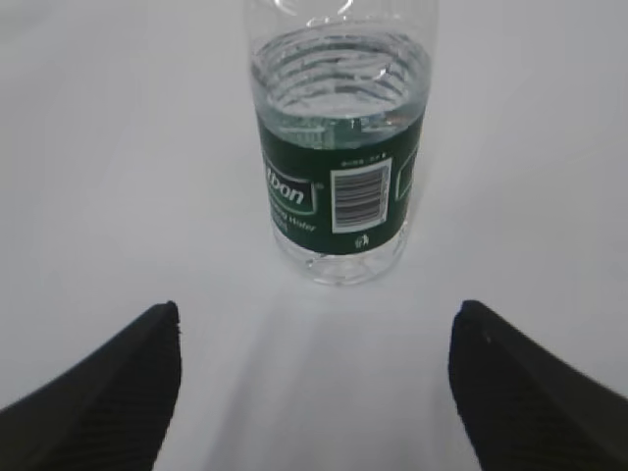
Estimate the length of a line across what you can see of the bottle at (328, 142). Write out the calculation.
Physical span ~ 5.4 cm
Edge pixels: (261, 142), (418, 142)
Apparent span = 418 - 261 = 157 px
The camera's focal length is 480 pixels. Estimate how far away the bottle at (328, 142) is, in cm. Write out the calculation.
Distance from the camera = focal length * physical span / apparent span = 480 * 5.4 / 157 = 16.5 cm
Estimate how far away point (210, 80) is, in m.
0.33
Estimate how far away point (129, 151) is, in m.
0.28
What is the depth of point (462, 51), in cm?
34.1
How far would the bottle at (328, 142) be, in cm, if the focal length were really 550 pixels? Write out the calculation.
Distance from the camera = focal length * physical span / apparent span = 550 * 5.4 / 157 = 18.9 cm
